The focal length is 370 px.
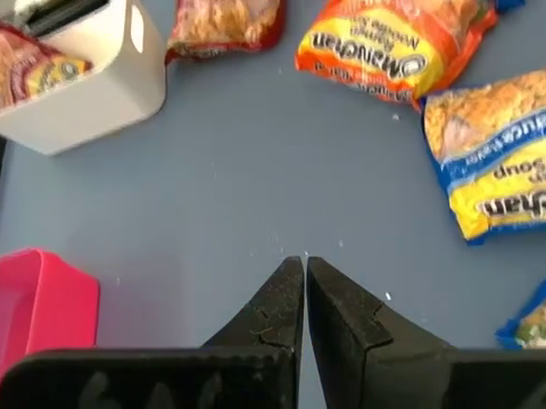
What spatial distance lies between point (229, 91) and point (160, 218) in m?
0.146

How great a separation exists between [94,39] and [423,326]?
47.1cm

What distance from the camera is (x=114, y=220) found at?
36.3 cm

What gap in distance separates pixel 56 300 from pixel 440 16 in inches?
14.39

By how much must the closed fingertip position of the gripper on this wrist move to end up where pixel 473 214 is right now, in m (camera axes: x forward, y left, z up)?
(0.114, -0.113, 0.014)

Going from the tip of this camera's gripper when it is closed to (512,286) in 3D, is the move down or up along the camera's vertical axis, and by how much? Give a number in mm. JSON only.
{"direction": "down", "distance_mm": 31}

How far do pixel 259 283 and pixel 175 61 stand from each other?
286mm

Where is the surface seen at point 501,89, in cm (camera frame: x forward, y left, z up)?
(24.5, -15.2, 7.7)

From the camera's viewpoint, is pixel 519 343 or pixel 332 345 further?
pixel 519 343

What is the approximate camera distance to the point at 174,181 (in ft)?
1.167

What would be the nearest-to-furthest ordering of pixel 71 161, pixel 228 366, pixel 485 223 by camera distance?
1. pixel 228 366
2. pixel 485 223
3. pixel 71 161

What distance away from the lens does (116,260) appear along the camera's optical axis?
1.122 ft

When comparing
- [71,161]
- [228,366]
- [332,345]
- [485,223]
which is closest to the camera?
[228,366]

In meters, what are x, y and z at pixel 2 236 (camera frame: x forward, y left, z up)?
(0.414, 0.309, -0.037)

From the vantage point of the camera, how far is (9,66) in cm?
39.2

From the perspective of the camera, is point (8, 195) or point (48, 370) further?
point (8, 195)

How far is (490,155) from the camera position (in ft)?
0.764

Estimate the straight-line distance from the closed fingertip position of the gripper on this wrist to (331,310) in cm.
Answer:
3.5

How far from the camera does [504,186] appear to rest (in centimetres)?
22.2

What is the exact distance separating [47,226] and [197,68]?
0.781 feet

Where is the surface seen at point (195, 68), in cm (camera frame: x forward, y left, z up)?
(41.0, 8.7, 15.1)

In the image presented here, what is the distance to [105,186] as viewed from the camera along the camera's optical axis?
1.268 feet

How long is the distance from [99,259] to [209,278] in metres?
0.125

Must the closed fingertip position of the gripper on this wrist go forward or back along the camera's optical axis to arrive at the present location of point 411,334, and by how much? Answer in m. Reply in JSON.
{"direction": "back", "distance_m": 0.048}

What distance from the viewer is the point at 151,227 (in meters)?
0.342

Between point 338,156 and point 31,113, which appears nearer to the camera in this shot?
point 338,156

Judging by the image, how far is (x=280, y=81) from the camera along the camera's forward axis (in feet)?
1.174
